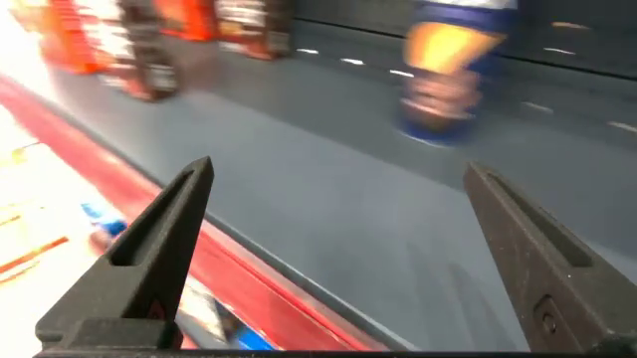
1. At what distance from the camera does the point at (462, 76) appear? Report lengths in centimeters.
24.2 centimeters
